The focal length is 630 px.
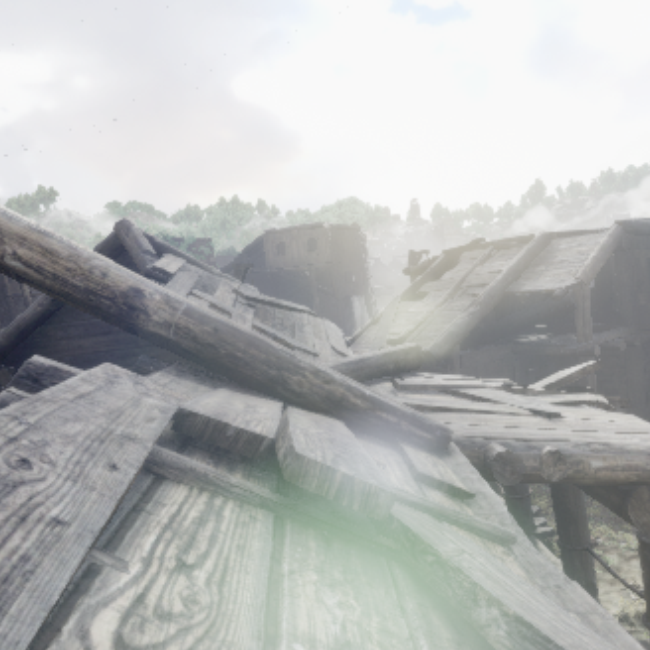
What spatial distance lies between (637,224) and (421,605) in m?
17.1

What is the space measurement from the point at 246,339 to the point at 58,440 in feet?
10.1

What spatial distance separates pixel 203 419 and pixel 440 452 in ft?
8.95

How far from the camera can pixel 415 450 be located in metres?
4.79

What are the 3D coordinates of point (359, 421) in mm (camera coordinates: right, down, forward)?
(298, 792, 5045)

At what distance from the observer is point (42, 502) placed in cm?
158

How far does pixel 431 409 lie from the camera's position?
6.69 metres

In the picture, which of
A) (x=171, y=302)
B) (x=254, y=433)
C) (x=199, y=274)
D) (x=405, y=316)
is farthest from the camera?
(x=405, y=316)

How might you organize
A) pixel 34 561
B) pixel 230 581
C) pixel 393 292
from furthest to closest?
pixel 393 292, pixel 230 581, pixel 34 561

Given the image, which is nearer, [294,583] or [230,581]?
[230,581]

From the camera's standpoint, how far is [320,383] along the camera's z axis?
16.5 ft

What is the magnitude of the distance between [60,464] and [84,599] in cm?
51

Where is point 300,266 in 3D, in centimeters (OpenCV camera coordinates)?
(-159, -414, 4884)

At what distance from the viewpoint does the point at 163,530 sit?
1872mm

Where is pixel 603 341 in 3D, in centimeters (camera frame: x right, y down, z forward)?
(737, 48, 1600)

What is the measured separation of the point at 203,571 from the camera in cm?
171

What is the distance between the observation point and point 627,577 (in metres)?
9.02

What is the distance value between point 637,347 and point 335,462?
16.9m

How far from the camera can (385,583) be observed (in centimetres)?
214

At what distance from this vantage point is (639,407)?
17.0 meters

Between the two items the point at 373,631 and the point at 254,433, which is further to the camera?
the point at 254,433

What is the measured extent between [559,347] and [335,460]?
14555mm

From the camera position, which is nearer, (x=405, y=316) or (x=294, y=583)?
(x=294, y=583)
